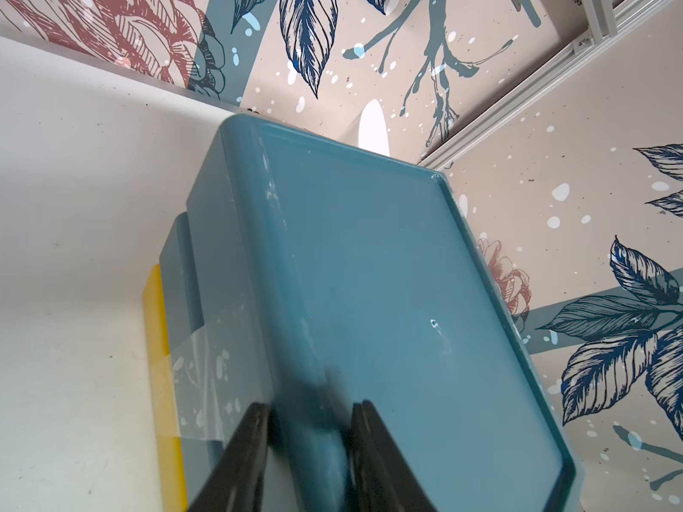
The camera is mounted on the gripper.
[request] If I drew a straight line from the point at (592, 96) to the point at (116, 174), how long would it be, in centimetres? Digits only.
[reply] 87.2
[request] Could you figure out which of the point at (592, 96) and the point at (433, 455) is farther away?
[reply] point at (592, 96)
[request] How far from the camera would you say the point at (385, 36) is, in centimetres? Digits only.
[reply] 51.3
[request] How far into the scene is the point at (15, 24), counting from the camera, in centimetres? Digits only.
[reply] 29.1
[request] What's the distance between the point at (515, 248) and the point at (421, 183), in centimetres? Digits only.
[reply] 63.2
[request] So is the point at (515, 248) further from the camera than 40cm, would you say? Reply YES or NO.
[reply] YES
[request] how far past the point at (421, 183) is the point at (116, 174), depth-wise
[centimetres] Digits only.
[reply] 5.6
